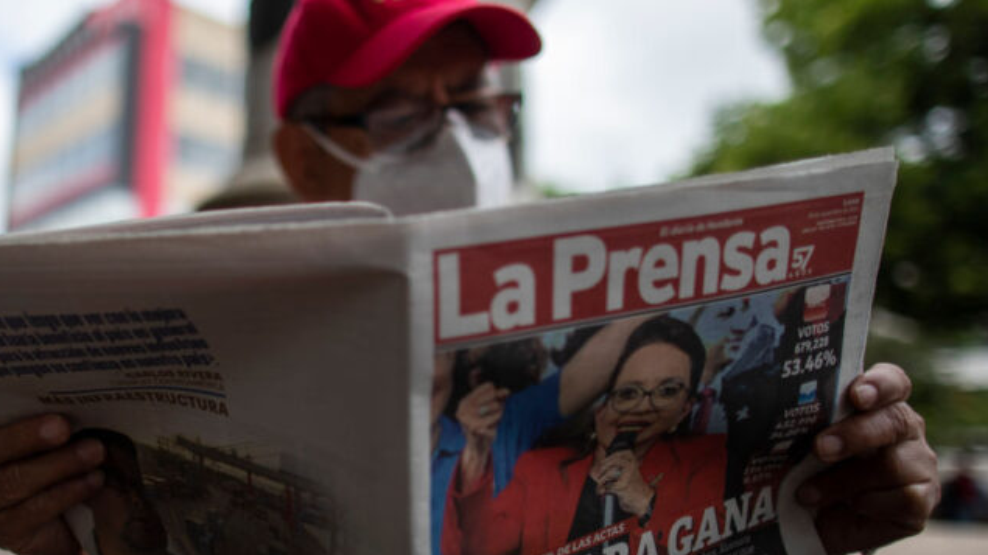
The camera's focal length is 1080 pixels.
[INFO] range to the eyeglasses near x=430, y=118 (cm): 88
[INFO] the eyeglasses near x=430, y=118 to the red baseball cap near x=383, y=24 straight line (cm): 9
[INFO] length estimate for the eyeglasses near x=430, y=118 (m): 0.18
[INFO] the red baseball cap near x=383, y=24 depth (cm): 87
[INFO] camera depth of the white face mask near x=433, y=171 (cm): 88
